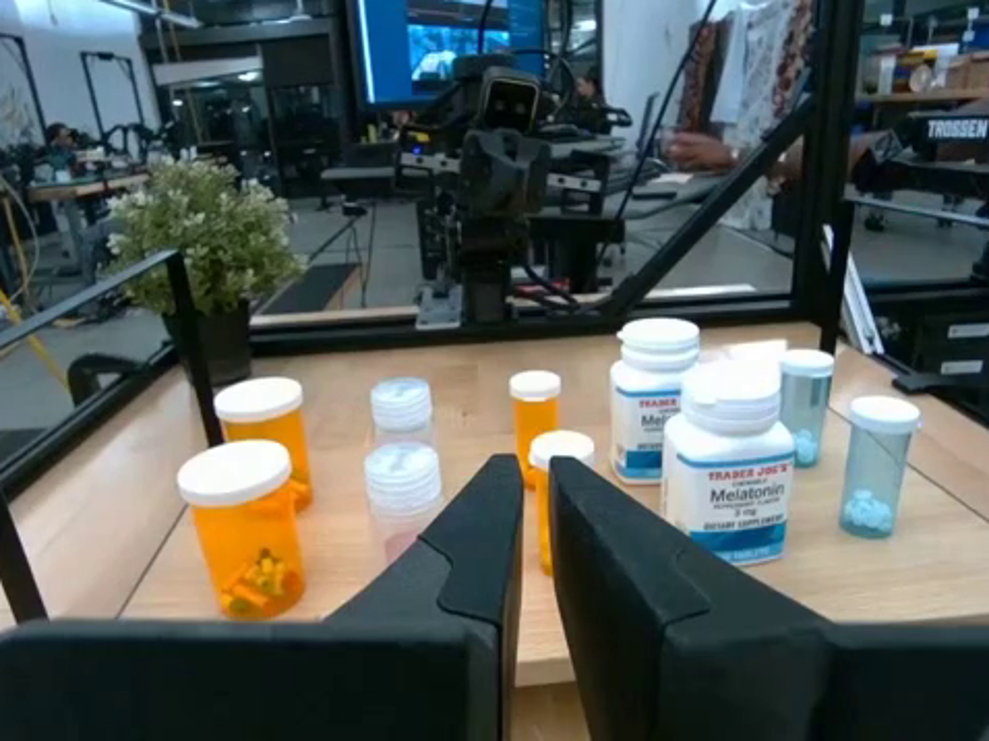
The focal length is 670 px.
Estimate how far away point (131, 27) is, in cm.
439.6
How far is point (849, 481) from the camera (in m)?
0.307
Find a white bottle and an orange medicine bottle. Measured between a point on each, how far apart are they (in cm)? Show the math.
White bottle: pixel (731, 443), depth ≈ 27.2 cm
Orange medicine bottle: pixel (234, 483), depth ≈ 26.6 cm
Gap in the image plane ≈ 20.1 cm
Depth gap = 27.2 - 26.6 = 0.6 cm
Distance = √(gap in the image plane² + depth gap²) = √(20.1² + 0.6²) = 20.1 cm
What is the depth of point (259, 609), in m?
0.288
